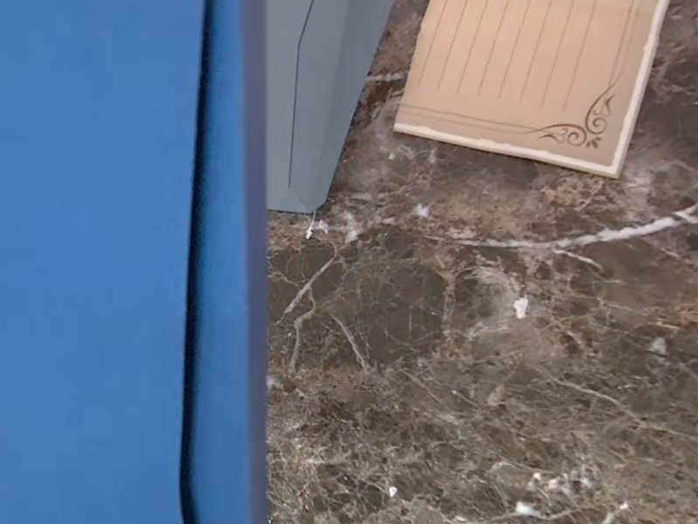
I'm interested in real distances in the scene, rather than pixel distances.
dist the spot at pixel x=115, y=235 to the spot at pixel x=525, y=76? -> 12.9 in
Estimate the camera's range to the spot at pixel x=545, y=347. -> 13.5 in
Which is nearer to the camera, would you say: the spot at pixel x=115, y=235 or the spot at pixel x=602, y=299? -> The spot at pixel x=115, y=235
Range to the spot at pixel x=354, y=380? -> 13.6 in
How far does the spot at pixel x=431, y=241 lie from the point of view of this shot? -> 14.4 in
